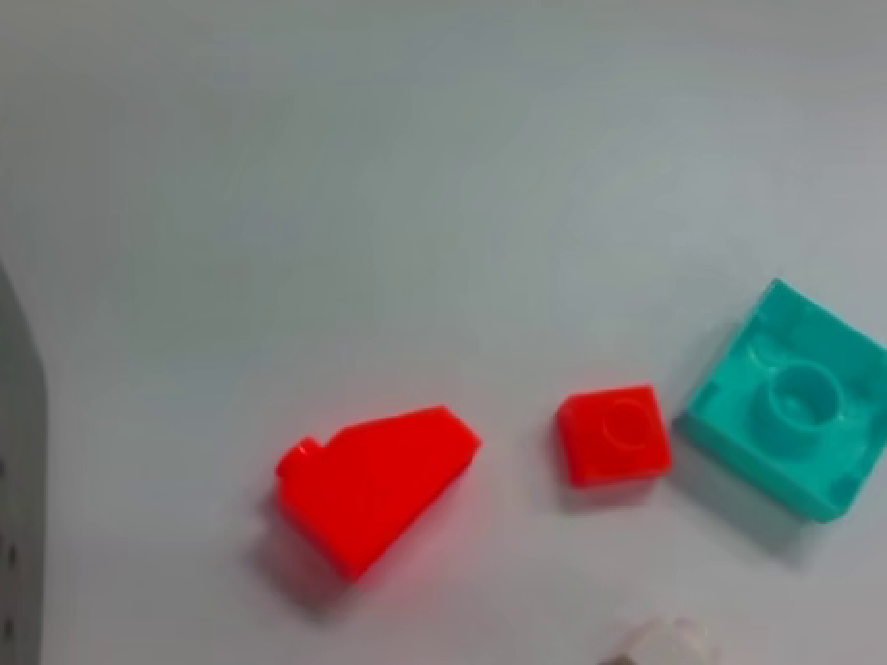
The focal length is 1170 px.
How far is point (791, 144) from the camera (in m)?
0.24
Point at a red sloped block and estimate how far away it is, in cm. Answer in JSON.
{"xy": [377, 484], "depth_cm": 20.2}
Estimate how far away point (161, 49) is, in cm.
24.7
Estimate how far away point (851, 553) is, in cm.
21.4
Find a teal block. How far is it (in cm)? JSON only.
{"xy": [795, 401], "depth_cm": 21.8}
